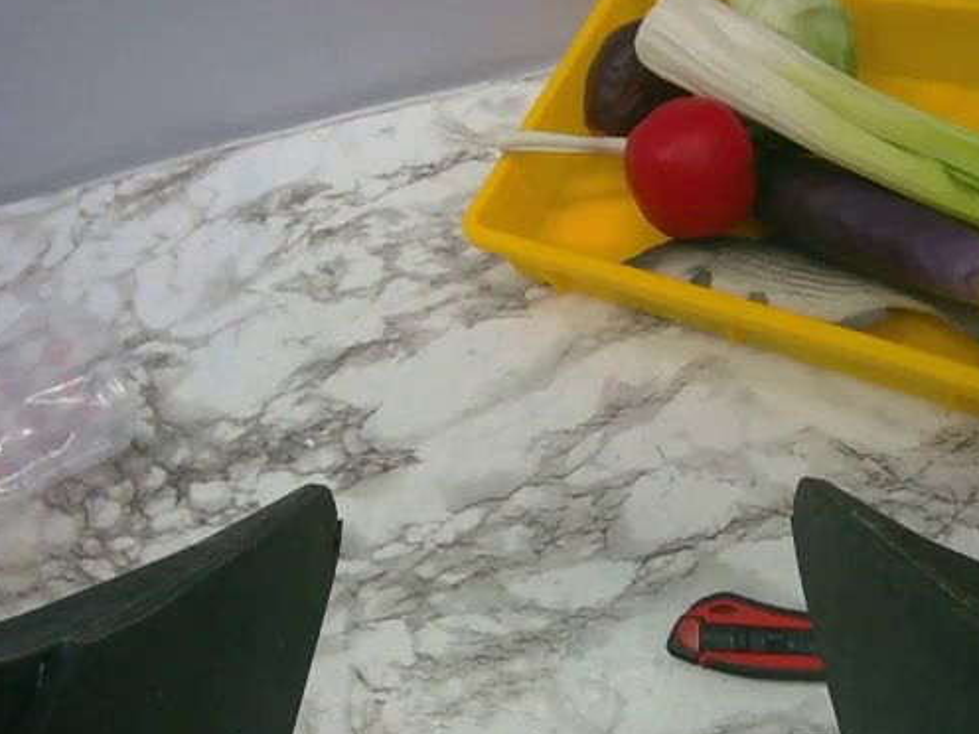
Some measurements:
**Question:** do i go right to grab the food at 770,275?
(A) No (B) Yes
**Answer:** B

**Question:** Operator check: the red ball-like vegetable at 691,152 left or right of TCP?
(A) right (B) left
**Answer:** A

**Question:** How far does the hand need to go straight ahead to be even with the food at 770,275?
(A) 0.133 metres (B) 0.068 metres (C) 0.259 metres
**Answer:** C

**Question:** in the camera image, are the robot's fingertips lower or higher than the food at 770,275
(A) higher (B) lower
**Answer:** B

